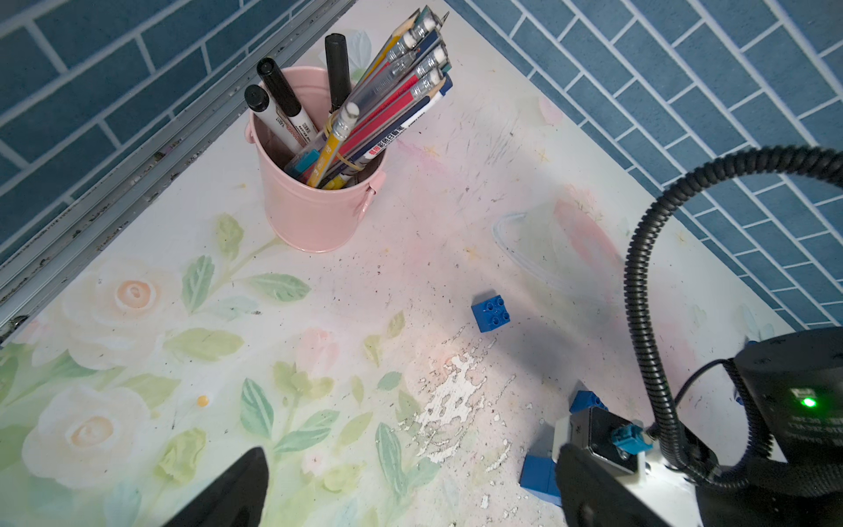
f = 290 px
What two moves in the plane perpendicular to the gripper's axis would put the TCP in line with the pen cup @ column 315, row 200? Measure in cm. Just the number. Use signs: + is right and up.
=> (-6.8, 4.2)
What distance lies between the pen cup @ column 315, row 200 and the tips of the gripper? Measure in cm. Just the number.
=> 16.7
